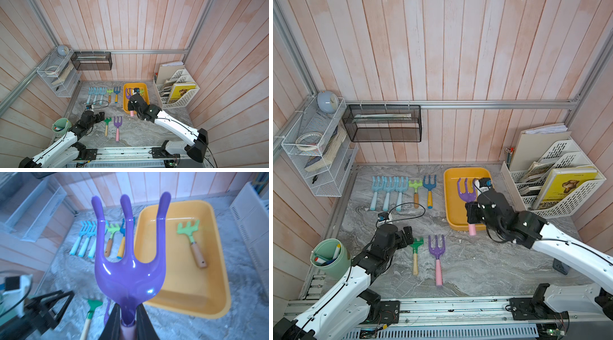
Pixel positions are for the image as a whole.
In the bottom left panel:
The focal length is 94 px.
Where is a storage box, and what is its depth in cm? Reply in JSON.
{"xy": [181, 281], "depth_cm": 31.0}
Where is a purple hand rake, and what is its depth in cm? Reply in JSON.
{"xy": [129, 265], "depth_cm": 9.5}
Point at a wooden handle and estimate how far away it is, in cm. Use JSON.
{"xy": [198, 255], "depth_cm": 30.8}
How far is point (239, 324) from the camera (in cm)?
23.7
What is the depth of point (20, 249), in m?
0.462
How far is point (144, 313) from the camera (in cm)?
6.6
